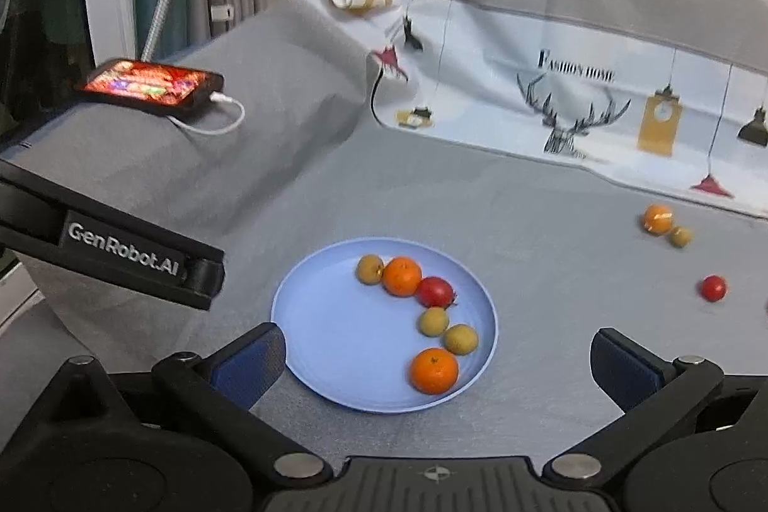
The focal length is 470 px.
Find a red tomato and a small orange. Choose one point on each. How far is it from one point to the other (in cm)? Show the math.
Red tomato: at (434, 291), depth: about 42.9 cm
Small orange: at (434, 371), depth: about 35.1 cm
Gap across the image: about 5.1 cm
Depth gap = 42.9 - 35.1 = 7.8 cm
Total distance = sqrt(gap across the image^2 + depth gap^2) = sqrt(5.1^2 + 7.8^2) = 9.3 cm
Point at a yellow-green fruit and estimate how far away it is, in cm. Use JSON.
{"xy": [462, 340], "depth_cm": 39.0}
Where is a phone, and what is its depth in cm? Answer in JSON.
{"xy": [150, 87], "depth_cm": 38.5}
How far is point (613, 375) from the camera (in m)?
0.112
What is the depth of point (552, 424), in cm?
35.1
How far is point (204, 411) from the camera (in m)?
0.067
